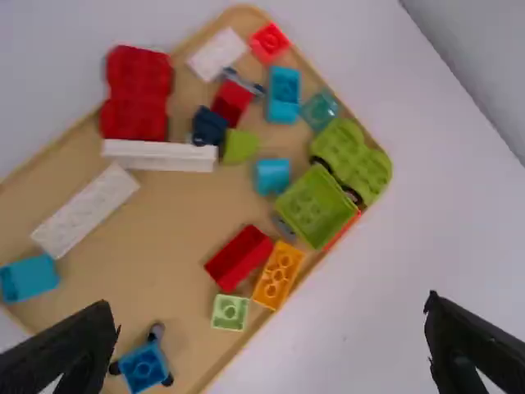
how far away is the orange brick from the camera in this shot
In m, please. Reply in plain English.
The camera is separated from the orange brick by 0.322 m.
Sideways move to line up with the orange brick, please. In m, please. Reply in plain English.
The lateral move that lines the hand up with the orange brick is 0.008 m right.
